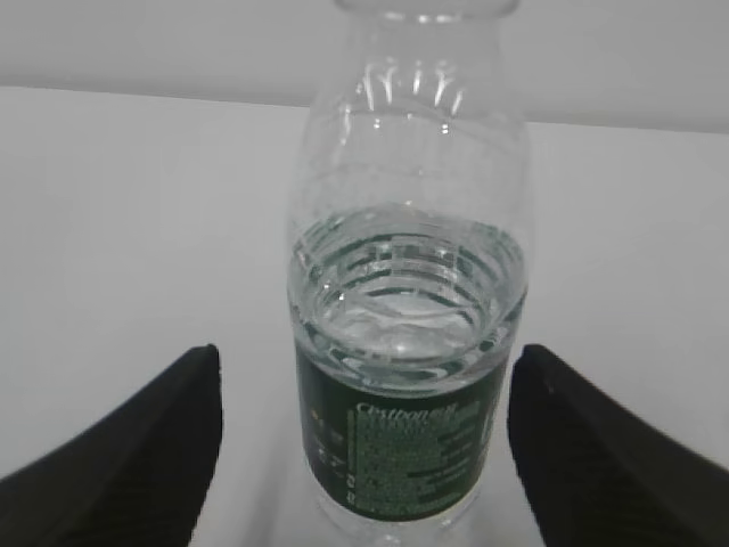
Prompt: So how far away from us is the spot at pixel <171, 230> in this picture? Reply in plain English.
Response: The camera is separated from the spot at pixel <171, 230> by 12.1 inches.

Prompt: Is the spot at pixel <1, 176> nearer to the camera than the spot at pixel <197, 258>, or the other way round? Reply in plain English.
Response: Weighing the spot at pixel <197, 258> against the spot at pixel <1, 176> for camera distance, the nearer is the spot at pixel <197, 258>.

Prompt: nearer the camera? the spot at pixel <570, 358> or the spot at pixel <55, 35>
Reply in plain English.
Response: In the depth comparison of the spot at pixel <570, 358> and the spot at pixel <55, 35>, the closer one is the spot at pixel <570, 358>.

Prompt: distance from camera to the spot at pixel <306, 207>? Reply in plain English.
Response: The range from the camera to the spot at pixel <306, 207> is 12.9 inches.

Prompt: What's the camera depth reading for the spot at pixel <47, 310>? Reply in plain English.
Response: Looking through the camera, the spot at pixel <47, 310> is about 10.2 inches away.

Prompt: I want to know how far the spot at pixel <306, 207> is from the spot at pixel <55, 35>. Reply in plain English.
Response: The distance from the spot at pixel <306, 207> to the spot at pixel <55, 35> is 11.2 inches.

